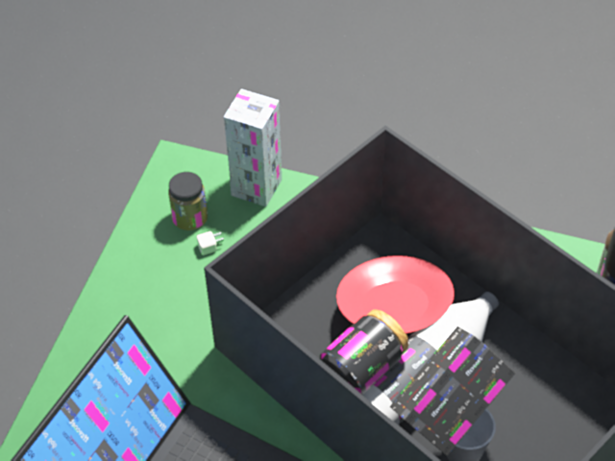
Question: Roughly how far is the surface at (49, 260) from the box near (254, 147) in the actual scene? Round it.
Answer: The vector from the surface at (49, 260) to the box near (254, 147) has a length of 1.0 meters.

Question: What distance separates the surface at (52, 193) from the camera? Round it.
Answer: The surface at (52, 193) lies at roughly 3.0 meters from the camera.

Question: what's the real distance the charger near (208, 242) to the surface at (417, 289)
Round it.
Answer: From the charger near (208, 242) to the surface at (417, 289) it is 0.4 meters.

